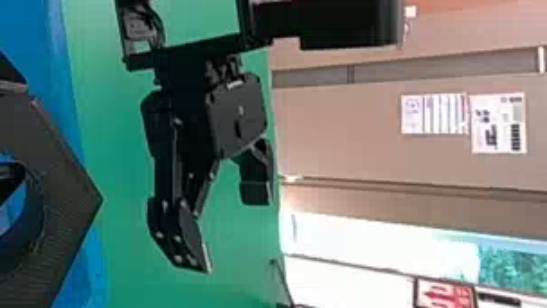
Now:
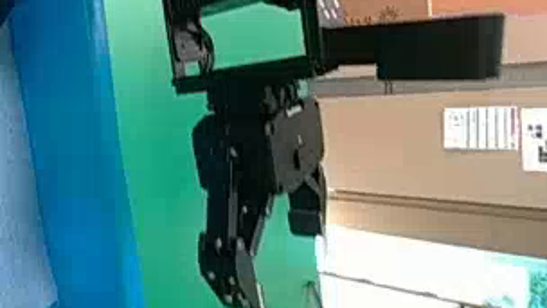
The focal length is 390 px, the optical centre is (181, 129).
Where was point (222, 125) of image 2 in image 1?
[166, 97]
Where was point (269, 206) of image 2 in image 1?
[213, 171]
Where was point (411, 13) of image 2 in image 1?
hidden
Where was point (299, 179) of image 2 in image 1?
[242, 147]
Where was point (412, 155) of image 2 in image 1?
[373, 141]
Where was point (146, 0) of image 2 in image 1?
out of view
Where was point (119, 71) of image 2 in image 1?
[79, 53]
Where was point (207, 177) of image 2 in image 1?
[153, 144]
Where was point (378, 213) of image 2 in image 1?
[342, 197]
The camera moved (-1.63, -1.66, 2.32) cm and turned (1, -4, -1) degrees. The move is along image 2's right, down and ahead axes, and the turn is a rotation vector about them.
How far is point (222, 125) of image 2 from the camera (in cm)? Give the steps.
Same point in image 1: (166, 97)
Lens distortion: small
Corrected for the turn = (166, 97) rotated by (-1, 4, 1) degrees = (194, 104)
Disparity in x = 194 - 222 = -28 px
Pixels from centre = 194 - 181 = 13 px
Depth = (focal length * move right - pixels from centre * move ahead) / disparity = (390 * (-1.63) - 13 * 2.32) / (-28) = (-635.7 - 30.16) / (-28) = -665.86 / (-28) = 23.8 cm
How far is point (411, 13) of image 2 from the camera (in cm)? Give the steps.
Same point in image 1: hidden, so can't triangulate
Estimated depth: about 200.8 cm
